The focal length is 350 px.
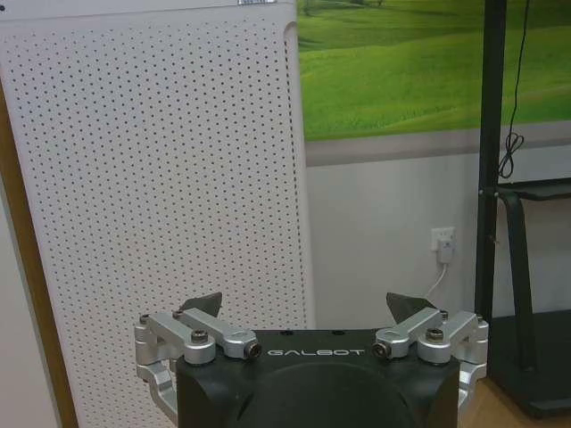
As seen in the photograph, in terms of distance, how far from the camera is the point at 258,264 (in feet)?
2.346

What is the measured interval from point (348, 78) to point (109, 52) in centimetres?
75.1

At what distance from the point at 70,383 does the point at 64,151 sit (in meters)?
0.500

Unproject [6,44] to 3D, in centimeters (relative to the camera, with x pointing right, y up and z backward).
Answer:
(-49.4, 30.5, -61.2)

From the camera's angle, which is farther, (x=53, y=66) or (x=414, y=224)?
(x=414, y=224)

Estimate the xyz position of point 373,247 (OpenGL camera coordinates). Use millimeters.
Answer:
(307, -107, -1266)

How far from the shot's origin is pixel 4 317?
0.742 m

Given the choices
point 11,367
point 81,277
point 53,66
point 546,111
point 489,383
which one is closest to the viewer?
point 53,66

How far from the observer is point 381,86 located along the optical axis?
1151mm

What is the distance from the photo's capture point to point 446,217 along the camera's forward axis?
4.104 ft

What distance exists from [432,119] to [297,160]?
2.360 ft

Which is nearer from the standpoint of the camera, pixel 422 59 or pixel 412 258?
pixel 422 59

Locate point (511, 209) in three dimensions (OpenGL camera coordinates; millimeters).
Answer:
(630, 24, -984)

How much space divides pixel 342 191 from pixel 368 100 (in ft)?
1.025

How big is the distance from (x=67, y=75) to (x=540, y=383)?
1.333 metres

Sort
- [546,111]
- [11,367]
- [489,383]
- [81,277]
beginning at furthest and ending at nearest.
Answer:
[546,111] > [489,383] > [11,367] > [81,277]

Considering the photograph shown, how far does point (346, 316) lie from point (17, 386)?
98.8cm

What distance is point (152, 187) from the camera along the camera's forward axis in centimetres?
67.4

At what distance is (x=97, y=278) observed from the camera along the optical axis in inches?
27.82

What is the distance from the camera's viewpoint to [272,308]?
28.96 inches

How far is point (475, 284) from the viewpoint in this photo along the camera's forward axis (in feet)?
3.888

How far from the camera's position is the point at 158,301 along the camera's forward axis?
72.3cm

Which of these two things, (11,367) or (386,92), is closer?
(11,367)
